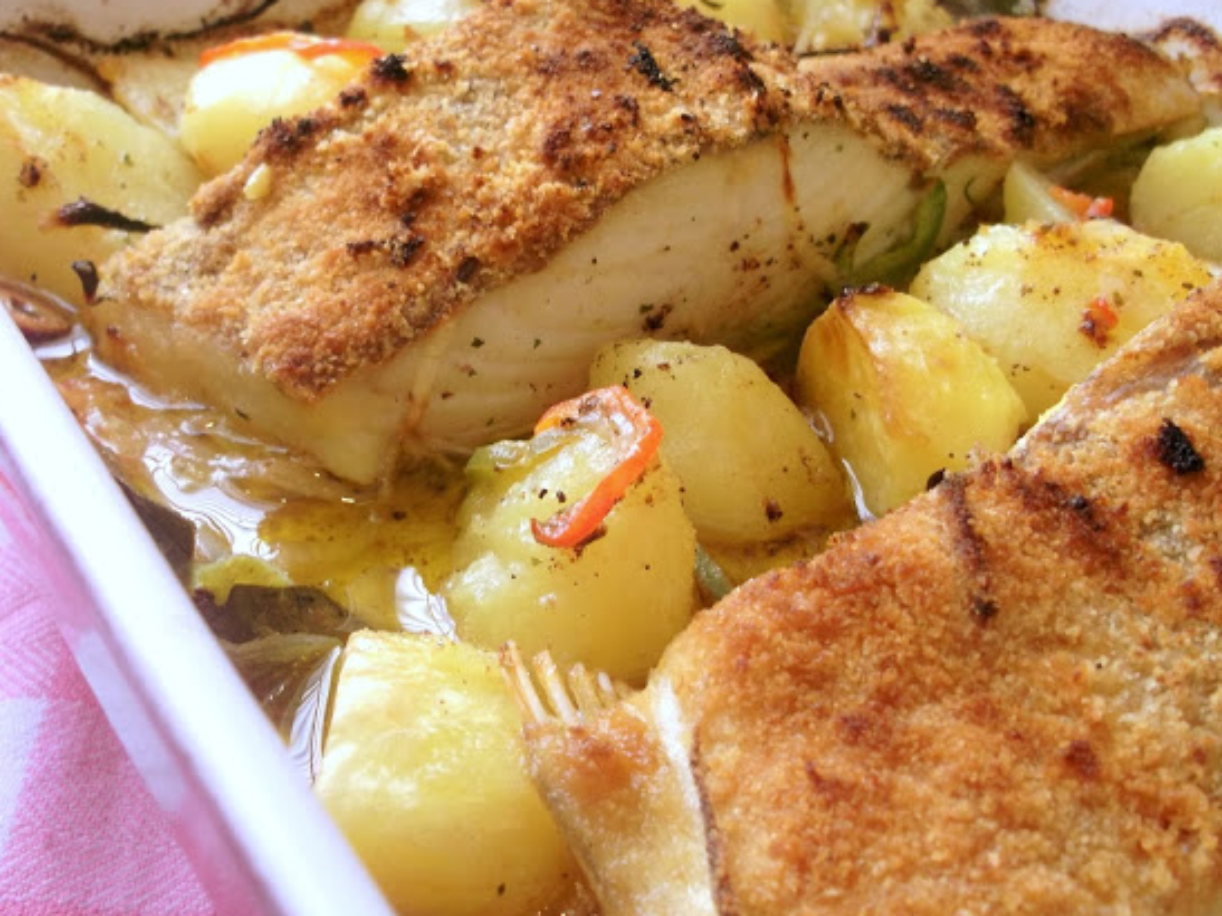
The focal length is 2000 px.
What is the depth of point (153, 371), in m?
0.318
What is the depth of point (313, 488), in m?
0.311
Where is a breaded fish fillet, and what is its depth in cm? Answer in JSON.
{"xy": [577, 208], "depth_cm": 30.1}
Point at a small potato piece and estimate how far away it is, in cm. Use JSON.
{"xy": [1057, 296], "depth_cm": 31.5}
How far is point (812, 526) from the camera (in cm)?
30.9
